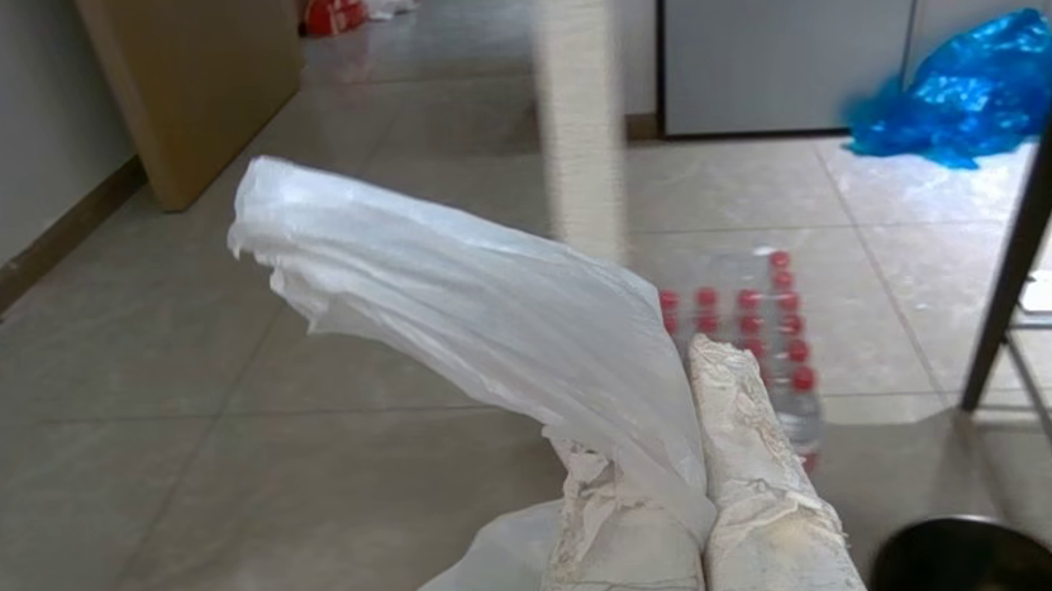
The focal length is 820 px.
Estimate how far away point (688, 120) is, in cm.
221.6
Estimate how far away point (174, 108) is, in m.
2.006
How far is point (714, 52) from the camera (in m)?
2.106
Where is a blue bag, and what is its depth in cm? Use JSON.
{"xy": [960, 93], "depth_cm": 209.4}
